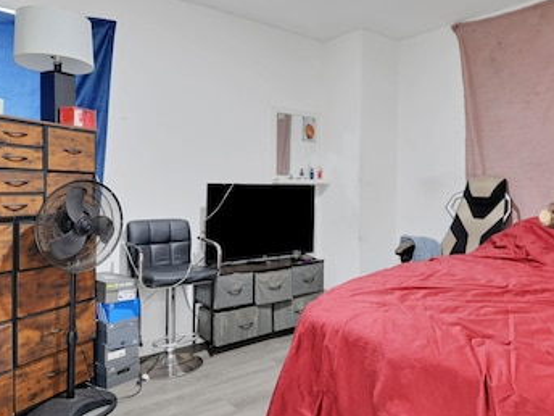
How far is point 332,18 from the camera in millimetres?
3783

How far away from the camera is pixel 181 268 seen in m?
3.26

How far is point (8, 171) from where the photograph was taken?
2402 millimetres

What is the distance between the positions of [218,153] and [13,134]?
1580 mm

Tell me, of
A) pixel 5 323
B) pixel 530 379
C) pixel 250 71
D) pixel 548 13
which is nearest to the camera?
pixel 530 379

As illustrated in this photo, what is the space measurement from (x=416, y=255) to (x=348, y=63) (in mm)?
1812

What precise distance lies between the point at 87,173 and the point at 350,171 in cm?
215

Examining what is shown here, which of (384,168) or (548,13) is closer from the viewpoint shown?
(548,13)

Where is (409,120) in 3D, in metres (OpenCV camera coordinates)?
(1.23, -0.81, 4.16)

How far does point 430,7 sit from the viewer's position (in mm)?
3454

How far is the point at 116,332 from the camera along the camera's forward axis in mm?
2860

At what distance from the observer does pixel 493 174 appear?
11.3ft

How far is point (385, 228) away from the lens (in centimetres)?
423

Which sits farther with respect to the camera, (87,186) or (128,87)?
(128,87)

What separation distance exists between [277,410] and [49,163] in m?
1.75

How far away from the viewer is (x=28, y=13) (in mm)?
2584

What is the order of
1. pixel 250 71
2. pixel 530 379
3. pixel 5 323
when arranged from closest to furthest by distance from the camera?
pixel 530 379 → pixel 5 323 → pixel 250 71

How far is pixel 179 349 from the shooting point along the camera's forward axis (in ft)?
11.5

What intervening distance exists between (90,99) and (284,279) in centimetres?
183

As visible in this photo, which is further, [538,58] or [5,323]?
[538,58]

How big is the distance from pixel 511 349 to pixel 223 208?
2.66 m

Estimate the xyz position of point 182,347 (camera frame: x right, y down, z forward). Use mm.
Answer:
(-655, 1002, 3531)

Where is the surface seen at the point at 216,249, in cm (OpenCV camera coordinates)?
(-41, 29, 345)
